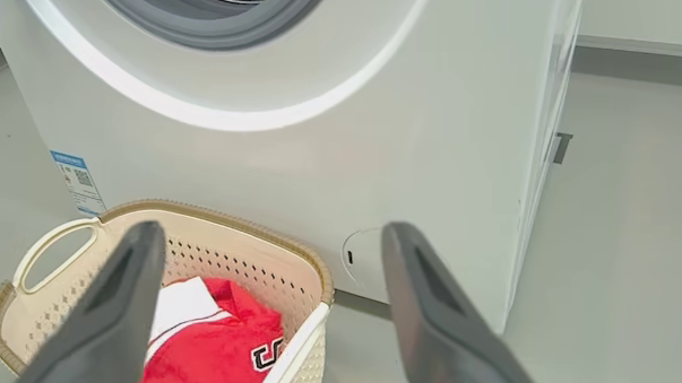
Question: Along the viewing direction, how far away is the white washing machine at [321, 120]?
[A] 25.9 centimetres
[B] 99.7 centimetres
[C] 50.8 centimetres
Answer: C

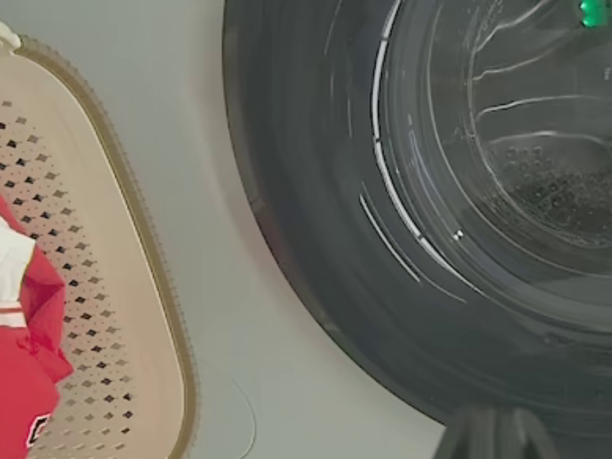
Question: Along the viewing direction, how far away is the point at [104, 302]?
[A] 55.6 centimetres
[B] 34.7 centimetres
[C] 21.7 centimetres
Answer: A

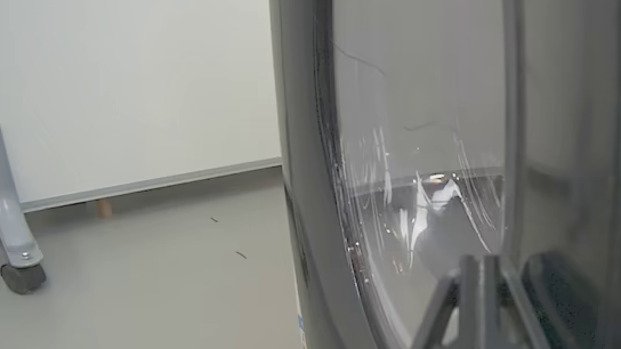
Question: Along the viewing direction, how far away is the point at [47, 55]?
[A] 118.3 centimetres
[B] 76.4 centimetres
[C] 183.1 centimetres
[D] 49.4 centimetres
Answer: A

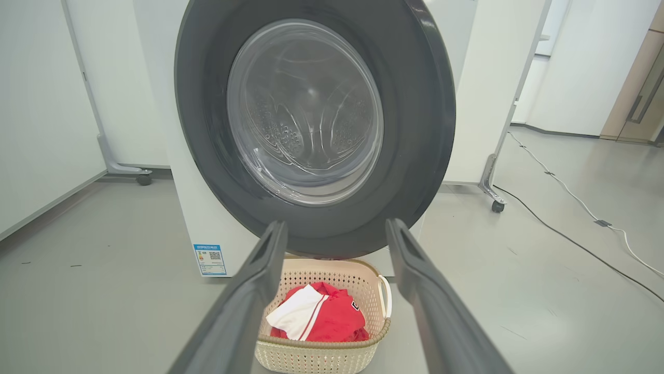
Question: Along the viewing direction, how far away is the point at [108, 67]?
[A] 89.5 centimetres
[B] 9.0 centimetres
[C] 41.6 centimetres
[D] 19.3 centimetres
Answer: A

